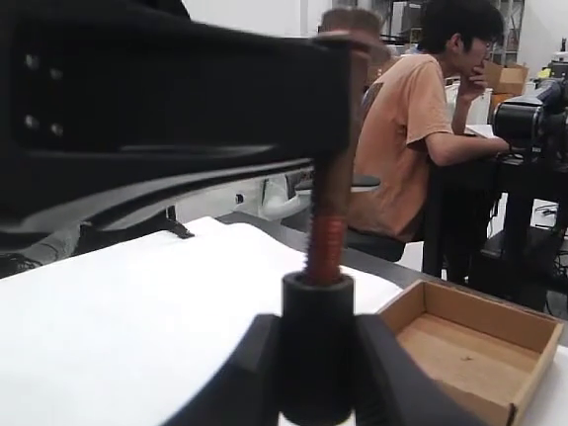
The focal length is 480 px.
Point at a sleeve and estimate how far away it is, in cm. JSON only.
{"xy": [427, 119], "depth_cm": 142.6}
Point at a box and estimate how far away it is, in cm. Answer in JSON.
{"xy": [486, 350], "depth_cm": 50.8}
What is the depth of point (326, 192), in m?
0.109
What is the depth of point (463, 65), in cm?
159.1
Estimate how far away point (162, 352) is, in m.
0.500
